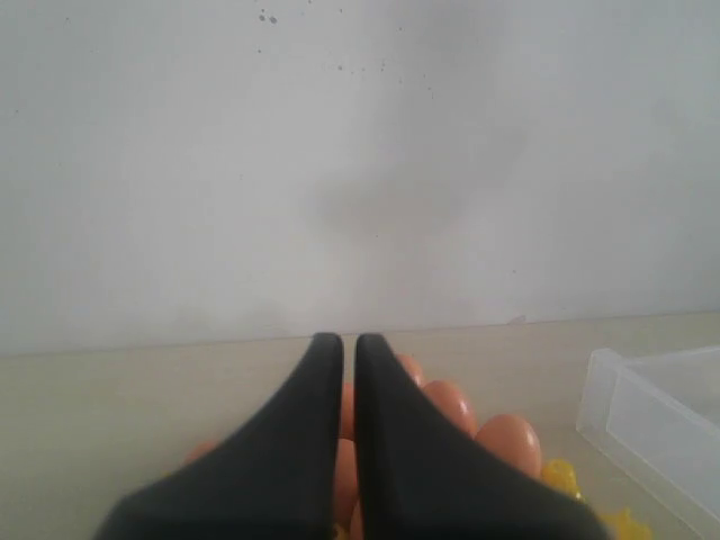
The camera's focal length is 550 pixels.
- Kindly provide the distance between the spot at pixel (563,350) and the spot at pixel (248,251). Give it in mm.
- 351 millimetres.
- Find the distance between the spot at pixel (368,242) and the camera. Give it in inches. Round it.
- 23 inches.
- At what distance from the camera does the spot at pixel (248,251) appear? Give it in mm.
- 560 millimetres.
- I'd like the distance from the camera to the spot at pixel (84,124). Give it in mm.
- 491 millimetres.
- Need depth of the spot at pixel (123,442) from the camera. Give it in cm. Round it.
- 44 centimetres.
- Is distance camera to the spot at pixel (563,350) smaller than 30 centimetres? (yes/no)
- No.
